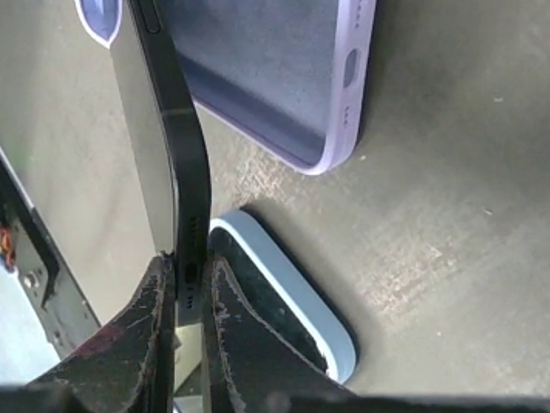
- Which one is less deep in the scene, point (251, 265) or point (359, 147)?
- point (359, 147)
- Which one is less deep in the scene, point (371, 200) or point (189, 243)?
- point (189, 243)
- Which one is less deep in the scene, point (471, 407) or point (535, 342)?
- point (471, 407)
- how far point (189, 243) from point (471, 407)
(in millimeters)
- approximately 100 mm
